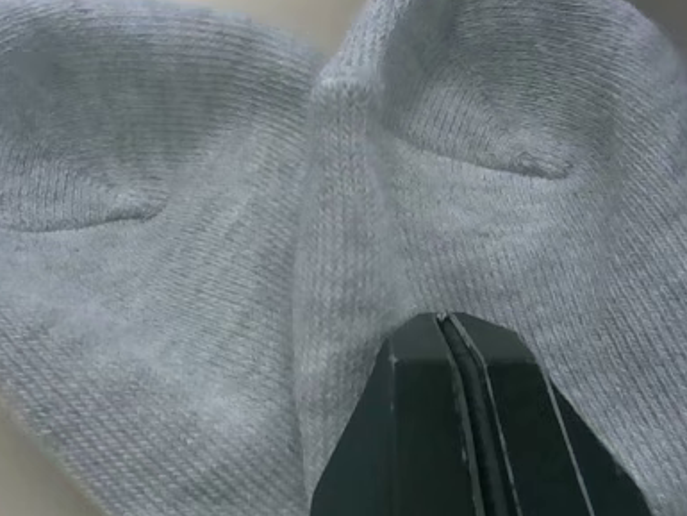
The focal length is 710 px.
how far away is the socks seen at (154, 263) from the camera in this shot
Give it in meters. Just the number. 0.108
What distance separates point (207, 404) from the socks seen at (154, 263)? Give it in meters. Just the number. 0.028
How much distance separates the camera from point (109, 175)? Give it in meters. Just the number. 0.115
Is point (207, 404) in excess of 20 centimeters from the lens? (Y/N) N.
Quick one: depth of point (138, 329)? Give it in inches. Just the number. 3.8
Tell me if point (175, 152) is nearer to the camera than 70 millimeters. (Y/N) N.
